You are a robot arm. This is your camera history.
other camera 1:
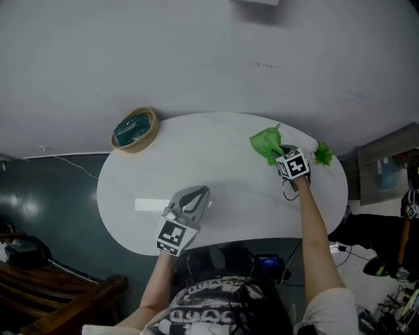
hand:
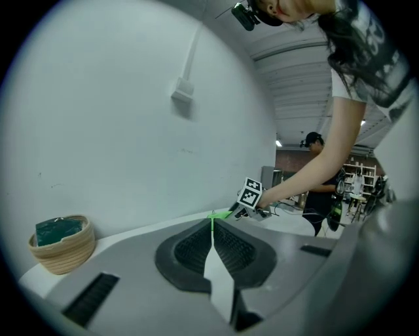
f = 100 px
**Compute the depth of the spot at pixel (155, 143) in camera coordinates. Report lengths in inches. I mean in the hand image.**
Approximately 13.7 inches

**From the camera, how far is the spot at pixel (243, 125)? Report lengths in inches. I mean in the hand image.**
Approximately 30.2 inches

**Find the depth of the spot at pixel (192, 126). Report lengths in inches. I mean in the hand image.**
Approximately 17.8 inches

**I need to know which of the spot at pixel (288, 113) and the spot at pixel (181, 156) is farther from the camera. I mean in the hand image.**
The spot at pixel (288, 113)

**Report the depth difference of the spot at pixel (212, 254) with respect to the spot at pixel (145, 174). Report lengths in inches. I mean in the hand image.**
Approximately -3.3 inches

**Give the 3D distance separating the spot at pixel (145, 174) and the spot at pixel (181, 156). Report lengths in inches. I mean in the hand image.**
Approximately 6.6 inches

